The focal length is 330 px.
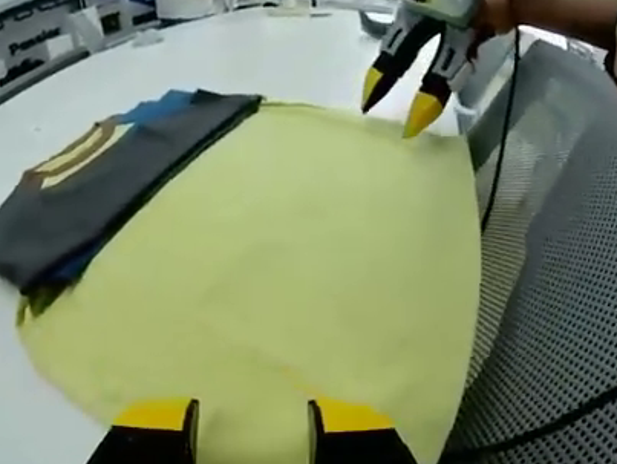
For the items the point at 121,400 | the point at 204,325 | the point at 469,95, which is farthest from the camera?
the point at 469,95

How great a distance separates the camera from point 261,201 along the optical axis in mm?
233

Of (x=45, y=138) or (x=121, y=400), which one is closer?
(x=121, y=400)

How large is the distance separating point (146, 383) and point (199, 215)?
0.125m

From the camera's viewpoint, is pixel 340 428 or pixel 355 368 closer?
pixel 340 428

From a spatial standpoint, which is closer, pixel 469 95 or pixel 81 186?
pixel 81 186

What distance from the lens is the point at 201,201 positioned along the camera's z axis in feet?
0.760

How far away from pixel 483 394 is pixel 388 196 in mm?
156

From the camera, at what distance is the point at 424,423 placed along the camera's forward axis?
12.5 cm

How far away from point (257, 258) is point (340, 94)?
30.1cm

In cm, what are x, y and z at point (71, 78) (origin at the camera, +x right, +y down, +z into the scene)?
(-61.8, -44.4, 63.9)

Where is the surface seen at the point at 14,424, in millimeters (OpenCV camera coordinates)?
(-154, 104, 96)

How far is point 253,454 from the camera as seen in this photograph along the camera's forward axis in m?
0.113

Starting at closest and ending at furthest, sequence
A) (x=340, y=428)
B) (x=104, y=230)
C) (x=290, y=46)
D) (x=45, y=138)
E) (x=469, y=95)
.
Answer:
(x=340, y=428), (x=104, y=230), (x=45, y=138), (x=290, y=46), (x=469, y=95)

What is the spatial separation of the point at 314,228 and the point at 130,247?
0.125 metres

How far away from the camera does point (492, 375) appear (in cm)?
13.8

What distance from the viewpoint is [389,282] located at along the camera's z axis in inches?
7.32

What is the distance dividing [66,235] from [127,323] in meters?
0.099

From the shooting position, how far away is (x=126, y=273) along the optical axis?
0.585ft

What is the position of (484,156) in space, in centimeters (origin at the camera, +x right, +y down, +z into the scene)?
(20.2, -8.6, 32.3)

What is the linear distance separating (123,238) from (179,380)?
0.118m

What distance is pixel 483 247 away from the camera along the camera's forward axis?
22.5cm

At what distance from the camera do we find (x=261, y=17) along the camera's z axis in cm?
118.8
